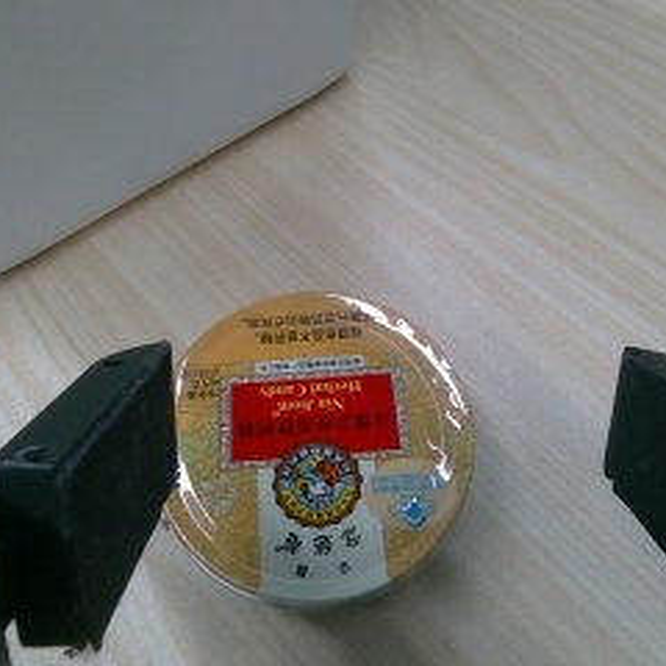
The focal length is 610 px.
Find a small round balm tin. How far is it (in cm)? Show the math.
Pixel: (326, 450)
Edge pixels: (312, 607), (333, 294)
Size in pixels = sqrt((333 - 312)^2 + (607 - 294)^2) = 314 px
Physical size: about 7.2 cm
Depth = focal length * physical size / size in pixels = 610 * 7.2 / 314 = 14.0 cm
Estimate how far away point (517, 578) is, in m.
0.140
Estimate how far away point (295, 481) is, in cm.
12.8
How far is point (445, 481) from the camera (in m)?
0.128
